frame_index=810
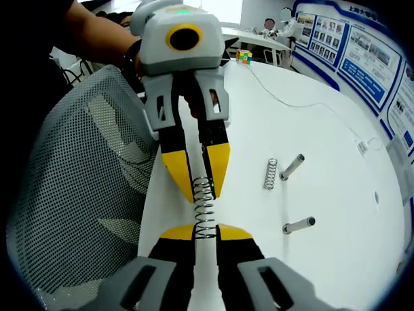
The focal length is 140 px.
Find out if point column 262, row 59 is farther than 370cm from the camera no
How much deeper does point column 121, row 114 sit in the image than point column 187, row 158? Point column 121, row 114 is 6.5cm farther back.
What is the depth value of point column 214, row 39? Its depth is about 9.0cm.
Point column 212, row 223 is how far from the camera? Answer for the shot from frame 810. I'd estimate 17.0cm.
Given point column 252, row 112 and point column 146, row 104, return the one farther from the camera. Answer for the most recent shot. I'd go with point column 252, row 112.
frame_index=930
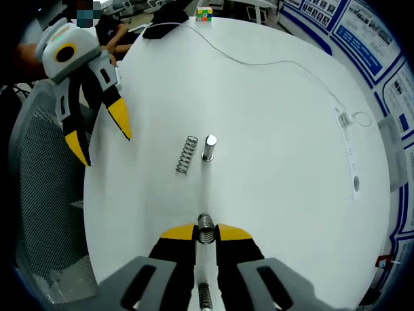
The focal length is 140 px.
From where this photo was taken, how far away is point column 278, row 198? Somewhere near 18.9cm.
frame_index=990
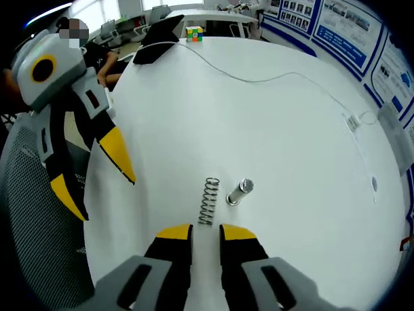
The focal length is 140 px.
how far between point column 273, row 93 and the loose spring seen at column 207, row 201 It's about 24.6cm.
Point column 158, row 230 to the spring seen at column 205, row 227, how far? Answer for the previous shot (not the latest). approx 8.9cm
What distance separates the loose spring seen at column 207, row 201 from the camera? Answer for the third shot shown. Around 15.4cm.
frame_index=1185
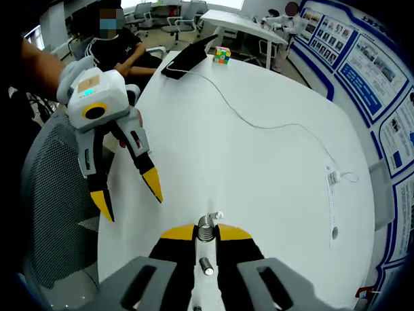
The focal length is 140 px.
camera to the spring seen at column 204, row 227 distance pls Roughly 11.1cm.
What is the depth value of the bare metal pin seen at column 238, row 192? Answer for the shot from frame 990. Depth: 11.1cm.
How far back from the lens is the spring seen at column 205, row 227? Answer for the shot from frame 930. I'd say 11.4cm.
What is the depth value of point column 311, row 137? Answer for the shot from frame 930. Point column 311, row 137 sits about 22.7cm away.
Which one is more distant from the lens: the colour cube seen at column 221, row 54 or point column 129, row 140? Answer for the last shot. It's the colour cube seen at column 221, row 54.
